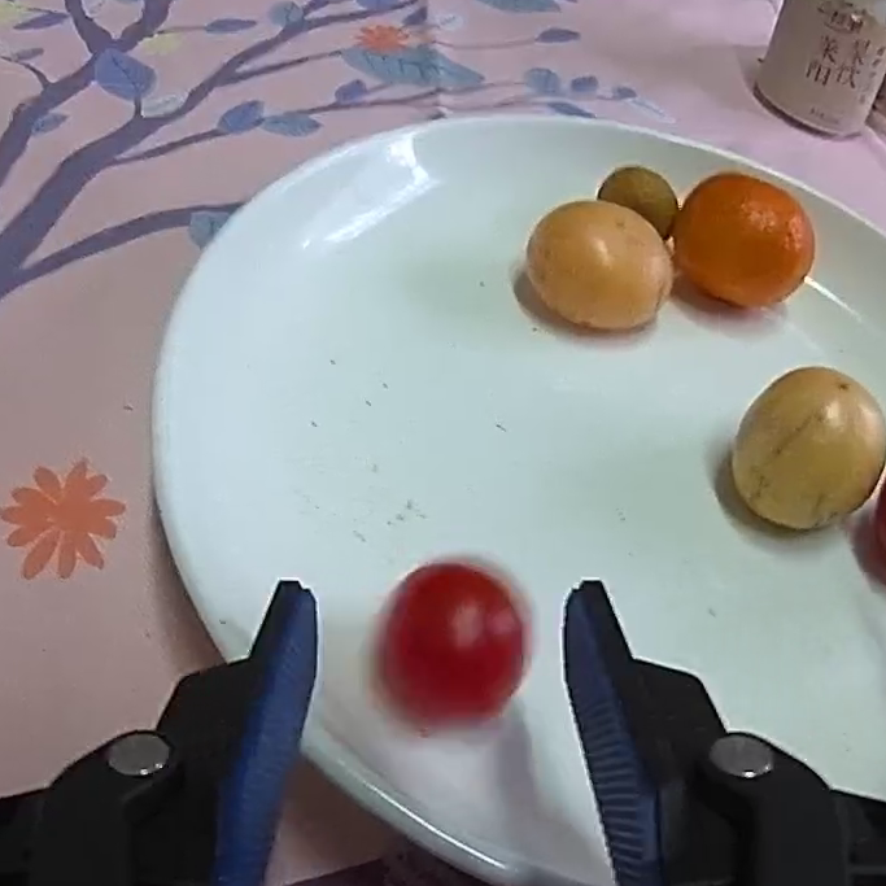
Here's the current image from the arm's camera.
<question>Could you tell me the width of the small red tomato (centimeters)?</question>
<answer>around 2.7 centimetres</answer>
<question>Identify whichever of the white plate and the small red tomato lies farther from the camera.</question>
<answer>the white plate</answer>
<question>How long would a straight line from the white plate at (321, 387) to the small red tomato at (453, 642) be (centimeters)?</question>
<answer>around 9.2 centimetres</answer>
